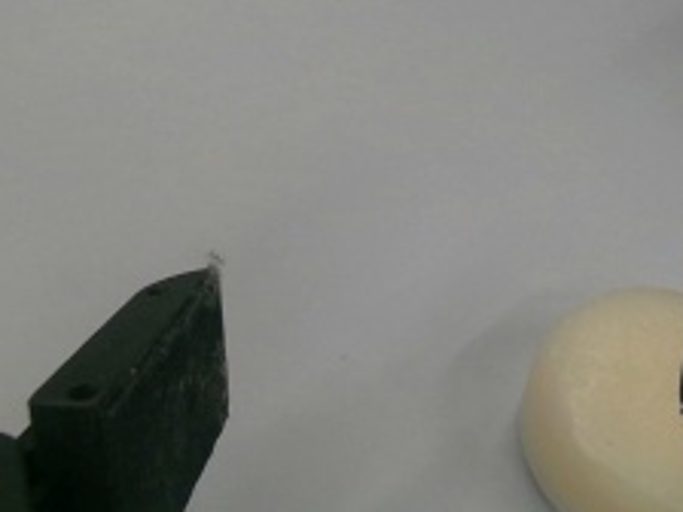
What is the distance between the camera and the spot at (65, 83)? 28.5 cm
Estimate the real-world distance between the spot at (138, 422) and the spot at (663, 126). 25.5 cm
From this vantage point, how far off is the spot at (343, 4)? 32.1 cm
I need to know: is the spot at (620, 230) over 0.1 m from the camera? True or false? True
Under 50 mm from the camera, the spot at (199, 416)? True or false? False
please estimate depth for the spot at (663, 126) 26.4 cm
